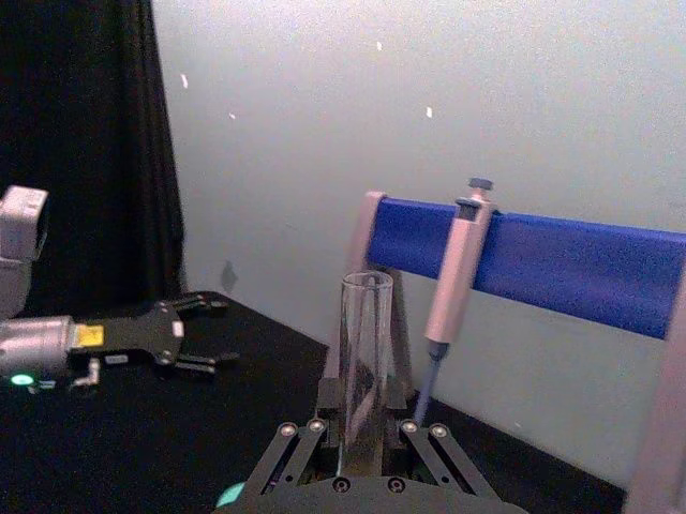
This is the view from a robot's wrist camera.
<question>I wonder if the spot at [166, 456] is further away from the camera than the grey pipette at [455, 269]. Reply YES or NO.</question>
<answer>YES.</answer>
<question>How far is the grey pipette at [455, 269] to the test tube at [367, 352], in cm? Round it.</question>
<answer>22</answer>
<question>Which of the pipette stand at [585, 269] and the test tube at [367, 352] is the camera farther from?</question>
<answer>pipette stand</answer>
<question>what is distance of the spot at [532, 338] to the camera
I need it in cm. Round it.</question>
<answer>45</answer>
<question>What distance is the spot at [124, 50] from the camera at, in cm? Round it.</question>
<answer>91</answer>
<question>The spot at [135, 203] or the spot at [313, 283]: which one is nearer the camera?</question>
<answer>spot at [313, 283]</answer>
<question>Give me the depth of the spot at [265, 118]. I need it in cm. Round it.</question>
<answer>72</answer>
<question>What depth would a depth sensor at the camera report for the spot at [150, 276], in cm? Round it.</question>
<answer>100</answer>
